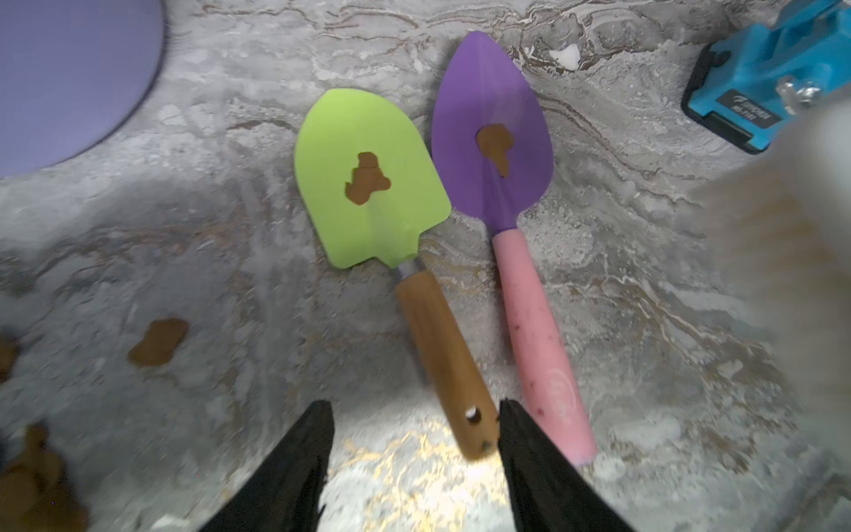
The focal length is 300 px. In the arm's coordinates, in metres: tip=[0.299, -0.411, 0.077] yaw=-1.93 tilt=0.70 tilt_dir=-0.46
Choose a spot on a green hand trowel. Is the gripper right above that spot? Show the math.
Green hand trowel: at (373, 194)
Going straight down, the gripper lands at: (409, 383)
Offset right in the image ≈ -0.020 m
Offset up in the image ≈ 0.096 m
Image right, in the arm's axes = (cos(yaw), sin(yaw)) = (cos(-1.93), sin(-1.93)) = (-0.352, -0.936)
Image up, in the arm's axes = (-sin(yaw), cos(yaw)) = (0.936, -0.352)
Move = offset right × image right + offset up × image up = -0.020 × (-0.352, -0.936) + 0.096 × (0.936, -0.352) = (0.097, -0.015) m
Goal = tip + move = (0.299, -0.411) + (0.097, -0.015) = (0.396, -0.426) m
Length of the move = √(0.097² + (-0.015)²) = 0.098 m
Lined up (within 0.02 m)? 0.098 ≥ 0.02, so no
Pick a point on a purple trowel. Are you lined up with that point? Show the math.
Purple trowel: at (492, 148)
Going straight down, the gripper lands at: (409, 383)
Offset right in the image ≈ 0.050 m
Offset up in the image ≈ 0.126 m
Image right, in the arm's axes = (cos(yaw), sin(yaw)) = (cos(-1.93), sin(-1.93)) = (-0.352, -0.936)
Image up, in the arm's axes = (-sin(yaw), cos(yaw)) = (0.936, -0.352)
Move = offset right × image right + offset up × image up = 0.050 × (-0.352, -0.936) + 0.126 × (0.936, -0.352) = (0.100, -0.091) m
Goal = tip + move = (0.299, -0.411) + (0.100, -0.091) = (0.399, -0.502) m
Length of the move = √(0.100² + (-0.091)²) = 0.135 m
Lined up (within 0.02 m)? 0.135 ≥ 0.02, so no
